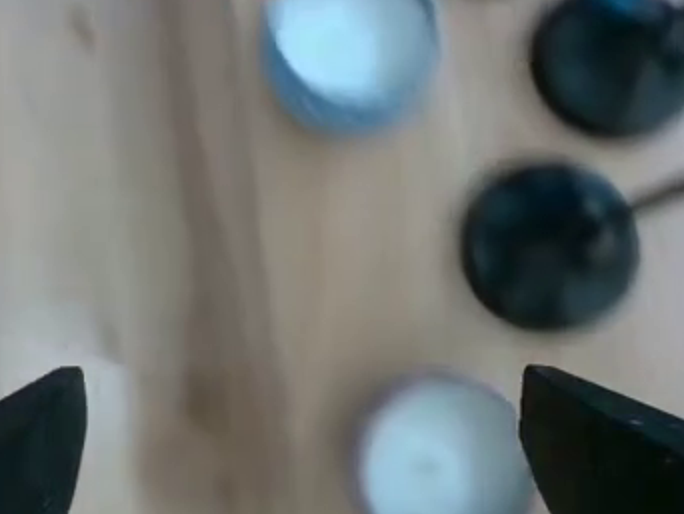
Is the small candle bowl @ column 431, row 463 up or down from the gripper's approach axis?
Down.
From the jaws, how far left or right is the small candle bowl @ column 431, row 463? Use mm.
Right by 50 millimeters.
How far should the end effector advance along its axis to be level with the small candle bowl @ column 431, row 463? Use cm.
Approximately 9.6 centimeters.
